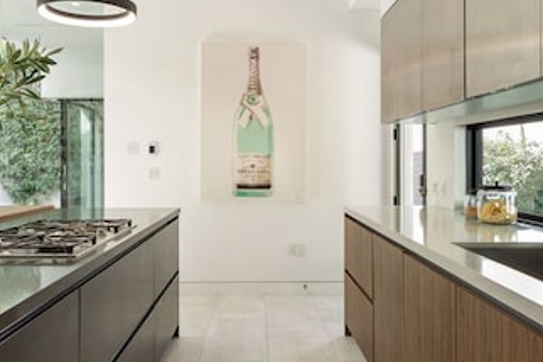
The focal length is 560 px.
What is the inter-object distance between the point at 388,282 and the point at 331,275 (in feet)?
8.85

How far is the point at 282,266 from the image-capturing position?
5.09 meters

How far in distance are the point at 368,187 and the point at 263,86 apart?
1.32 meters

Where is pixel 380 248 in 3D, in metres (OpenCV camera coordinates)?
(0.50, 0.31, 2.61)

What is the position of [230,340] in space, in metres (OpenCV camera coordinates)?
(-0.27, 1.04, 3.64)

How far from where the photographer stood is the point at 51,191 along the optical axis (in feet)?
17.4

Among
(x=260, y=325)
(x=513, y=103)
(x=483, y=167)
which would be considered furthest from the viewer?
(x=260, y=325)

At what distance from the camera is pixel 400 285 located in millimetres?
2237

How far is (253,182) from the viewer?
501 centimetres

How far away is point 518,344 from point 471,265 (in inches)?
13.7

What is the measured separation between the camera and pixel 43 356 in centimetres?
131

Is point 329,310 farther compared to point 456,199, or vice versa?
point 329,310

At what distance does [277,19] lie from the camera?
5.05m

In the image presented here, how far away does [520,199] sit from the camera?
9.57 feet

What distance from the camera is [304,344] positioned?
11.7 feet

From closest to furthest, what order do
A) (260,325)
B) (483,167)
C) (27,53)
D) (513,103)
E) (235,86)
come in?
(27,53) → (513,103) → (483,167) → (260,325) → (235,86)

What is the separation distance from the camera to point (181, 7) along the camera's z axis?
5032 mm

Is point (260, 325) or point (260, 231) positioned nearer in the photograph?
point (260, 325)

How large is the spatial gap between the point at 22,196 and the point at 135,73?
1.62m

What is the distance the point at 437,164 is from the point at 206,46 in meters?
2.45

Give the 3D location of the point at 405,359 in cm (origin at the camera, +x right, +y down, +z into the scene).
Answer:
(51, 68, 216)

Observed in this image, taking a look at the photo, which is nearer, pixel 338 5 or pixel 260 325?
pixel 260 325

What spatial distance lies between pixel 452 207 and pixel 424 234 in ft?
4.05
